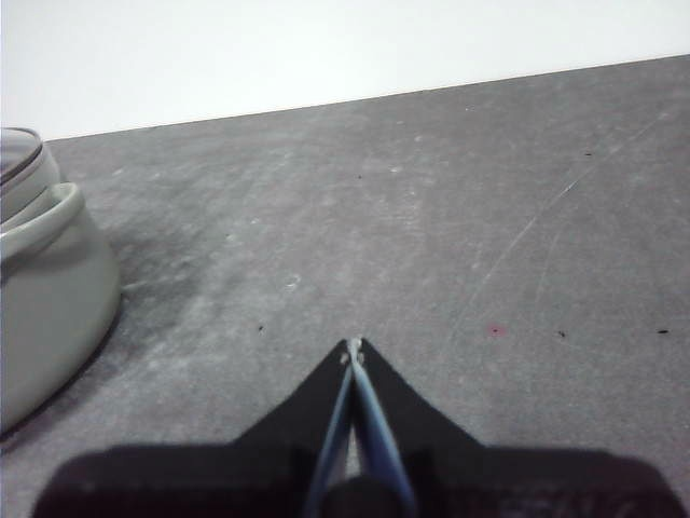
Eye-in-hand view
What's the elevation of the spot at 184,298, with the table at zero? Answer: 0.0 cm
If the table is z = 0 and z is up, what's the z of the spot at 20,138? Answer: 13.6 cm
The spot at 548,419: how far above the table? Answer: 0.0 cm
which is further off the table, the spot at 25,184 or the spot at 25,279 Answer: the spot at 25,184
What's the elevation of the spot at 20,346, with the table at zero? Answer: 5.7 cm
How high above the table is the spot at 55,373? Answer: 2.8 cm
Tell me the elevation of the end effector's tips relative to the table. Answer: 11.9 cm
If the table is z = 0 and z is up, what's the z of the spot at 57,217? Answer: 11.8 cm
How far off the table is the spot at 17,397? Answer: 3.1 cm
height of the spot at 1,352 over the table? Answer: 6.0 cm
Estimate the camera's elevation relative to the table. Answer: 21.3 cm
